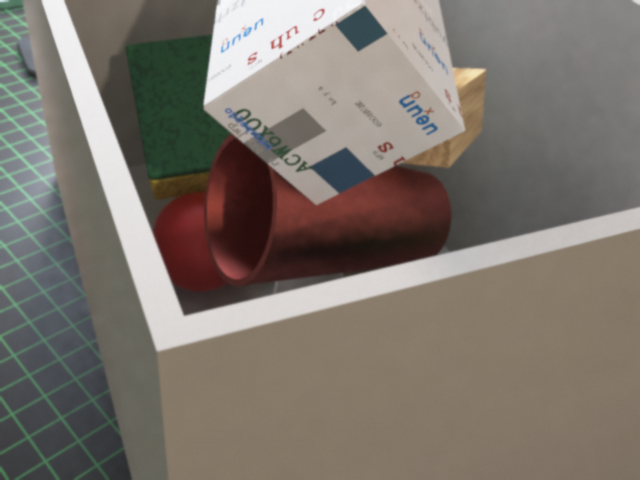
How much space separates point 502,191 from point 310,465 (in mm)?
284

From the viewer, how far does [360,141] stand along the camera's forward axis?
0.26 m

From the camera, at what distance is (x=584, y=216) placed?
37.3cm

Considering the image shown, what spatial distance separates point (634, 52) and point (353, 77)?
0.17 metres

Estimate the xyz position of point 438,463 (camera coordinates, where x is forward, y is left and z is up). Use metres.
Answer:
(0.229, -0.040, -0.075)

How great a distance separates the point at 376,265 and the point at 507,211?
14.1cm

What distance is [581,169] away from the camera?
36.8 centimetres

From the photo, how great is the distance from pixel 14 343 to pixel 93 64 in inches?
7.88

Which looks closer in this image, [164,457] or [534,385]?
[164,457]

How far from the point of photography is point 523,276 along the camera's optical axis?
0.576 ft

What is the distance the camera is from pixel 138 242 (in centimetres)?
16.1

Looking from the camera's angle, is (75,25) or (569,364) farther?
(75,25)

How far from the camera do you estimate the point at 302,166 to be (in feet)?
0.88

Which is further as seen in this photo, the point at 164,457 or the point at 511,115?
the point at 511,115

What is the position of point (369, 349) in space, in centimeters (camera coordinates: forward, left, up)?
(16.8, -1.2, -2.7)

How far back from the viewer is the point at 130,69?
1.415 feet

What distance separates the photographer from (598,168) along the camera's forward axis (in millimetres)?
357
